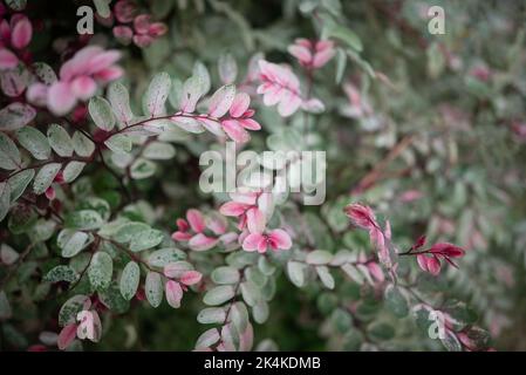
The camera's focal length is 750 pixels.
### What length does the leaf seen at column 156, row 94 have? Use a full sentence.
The longest measurement of the leaf seen at column 156, row 94 is around 22 mm.

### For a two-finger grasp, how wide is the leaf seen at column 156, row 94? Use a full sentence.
The leaf seen at column 156, row 94 is roughly 10 mm across.

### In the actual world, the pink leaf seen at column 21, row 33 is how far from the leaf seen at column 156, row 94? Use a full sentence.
Measured point to point, the pink leaf seen at column 21, row 33 and the leaf seen at column 156, row 94 are 68 mm apart.

